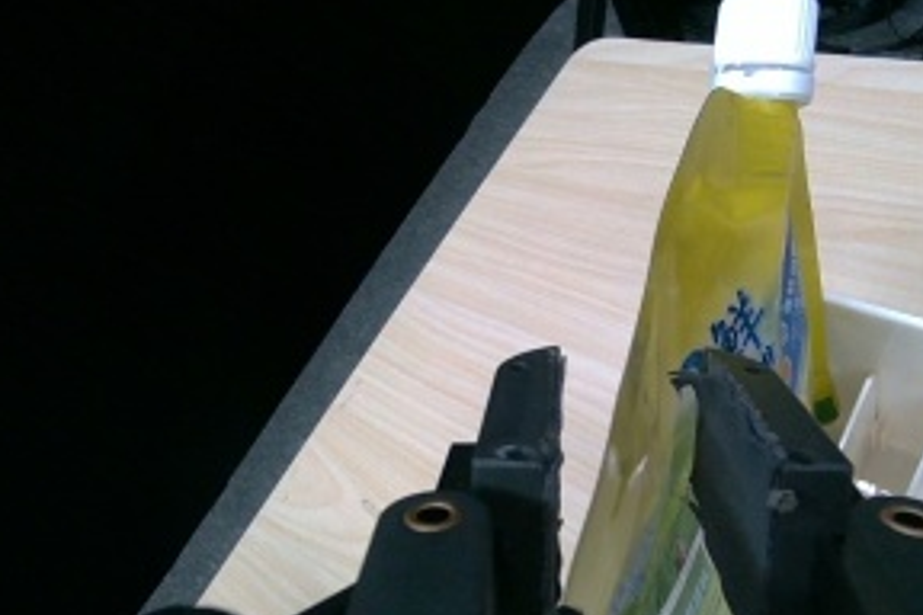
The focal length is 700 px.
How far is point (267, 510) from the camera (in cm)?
40.6
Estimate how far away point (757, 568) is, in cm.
7.8
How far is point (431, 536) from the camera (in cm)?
6.8
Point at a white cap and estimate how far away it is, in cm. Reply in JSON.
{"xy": [770, 8], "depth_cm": 9.9}
